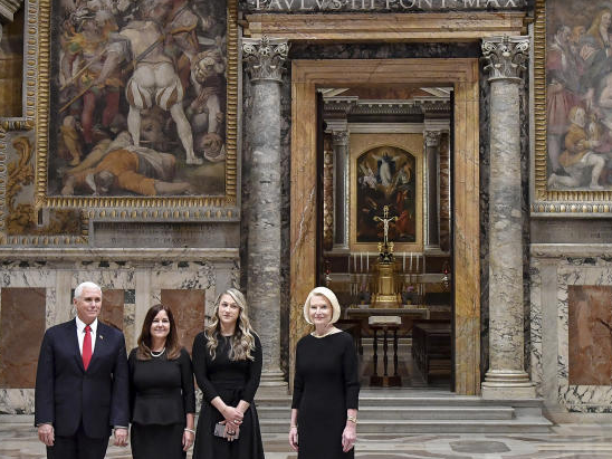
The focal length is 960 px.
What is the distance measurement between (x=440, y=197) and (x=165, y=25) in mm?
9765

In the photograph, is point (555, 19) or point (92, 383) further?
point (555, 19)

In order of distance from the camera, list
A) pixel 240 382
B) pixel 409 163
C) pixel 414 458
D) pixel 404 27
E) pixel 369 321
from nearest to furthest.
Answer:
1. pixel 240 382
2. pixel 414 458
3. pixel 404 27
4. pixel 369 321
5. pixel 409 163

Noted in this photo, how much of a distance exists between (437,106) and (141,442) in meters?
15.9

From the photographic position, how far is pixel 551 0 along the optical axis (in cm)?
1202

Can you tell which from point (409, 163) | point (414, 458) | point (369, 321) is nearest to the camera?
point (414, 458)

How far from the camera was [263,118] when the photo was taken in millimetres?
11506

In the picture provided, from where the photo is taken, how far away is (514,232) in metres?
11.2

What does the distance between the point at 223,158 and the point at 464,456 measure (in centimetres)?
523

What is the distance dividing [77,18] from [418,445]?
7.01 m

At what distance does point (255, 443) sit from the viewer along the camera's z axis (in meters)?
5.31

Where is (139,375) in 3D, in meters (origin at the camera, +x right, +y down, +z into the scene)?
(-0.91, 0.80, 5.35)

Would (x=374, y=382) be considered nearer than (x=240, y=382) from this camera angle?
No

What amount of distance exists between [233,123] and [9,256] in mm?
3177

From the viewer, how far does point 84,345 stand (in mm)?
5475

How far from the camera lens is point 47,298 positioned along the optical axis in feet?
39.5

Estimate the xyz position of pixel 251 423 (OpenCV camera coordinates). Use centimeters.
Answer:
(-29, 107, 530)

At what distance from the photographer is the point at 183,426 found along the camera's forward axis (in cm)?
542

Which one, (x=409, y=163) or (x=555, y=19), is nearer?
(x=555, y=19)

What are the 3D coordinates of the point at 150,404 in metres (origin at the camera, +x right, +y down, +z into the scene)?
(-0.85, 0.96, 5.34)

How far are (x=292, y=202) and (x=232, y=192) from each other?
103cm

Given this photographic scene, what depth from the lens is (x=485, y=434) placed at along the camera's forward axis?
1038cm

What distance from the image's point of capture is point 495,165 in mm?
11218
